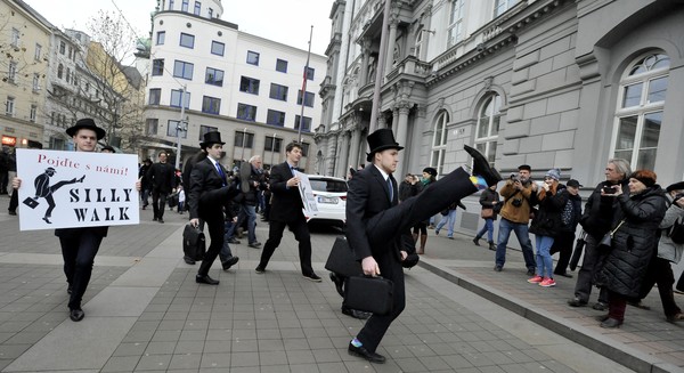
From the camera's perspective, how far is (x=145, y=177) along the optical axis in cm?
1144

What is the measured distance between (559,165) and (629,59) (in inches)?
107

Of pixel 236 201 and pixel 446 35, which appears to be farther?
pixel 446 35

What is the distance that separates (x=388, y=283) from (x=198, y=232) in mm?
2845

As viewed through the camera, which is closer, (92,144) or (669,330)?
(92,144)

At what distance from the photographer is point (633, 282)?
409 cm

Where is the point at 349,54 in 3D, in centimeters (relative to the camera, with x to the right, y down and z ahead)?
(65, -1157, 3297)

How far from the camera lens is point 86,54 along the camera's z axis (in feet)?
69.8

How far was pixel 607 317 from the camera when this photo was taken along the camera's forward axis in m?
4.47

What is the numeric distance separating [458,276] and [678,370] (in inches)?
126

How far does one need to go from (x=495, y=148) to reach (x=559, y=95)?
3.36 metres

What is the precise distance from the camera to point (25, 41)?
3228cm

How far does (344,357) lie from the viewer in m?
3.22

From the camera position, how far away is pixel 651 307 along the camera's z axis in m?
5.51

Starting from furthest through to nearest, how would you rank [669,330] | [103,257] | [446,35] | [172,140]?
[172,140] > [446,35] > [103,257] > [669,330]

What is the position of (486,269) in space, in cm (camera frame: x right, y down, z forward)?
(276, 159, 721)

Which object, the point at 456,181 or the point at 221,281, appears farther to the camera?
the point at 221,281

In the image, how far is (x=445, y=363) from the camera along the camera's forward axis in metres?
3.32

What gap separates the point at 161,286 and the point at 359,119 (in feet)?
72.0

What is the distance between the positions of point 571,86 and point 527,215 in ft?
15.6

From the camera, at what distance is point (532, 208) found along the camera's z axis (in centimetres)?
682

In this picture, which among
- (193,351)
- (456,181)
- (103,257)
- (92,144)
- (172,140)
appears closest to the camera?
(456,181)

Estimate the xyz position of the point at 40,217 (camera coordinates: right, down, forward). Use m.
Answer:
(-2.73, 0.28, 3.42)
